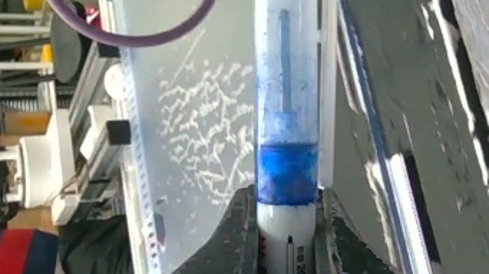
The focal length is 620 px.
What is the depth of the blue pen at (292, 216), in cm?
11.6
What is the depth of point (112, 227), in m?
0.91
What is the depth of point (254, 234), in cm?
11.2
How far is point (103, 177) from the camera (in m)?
0.80
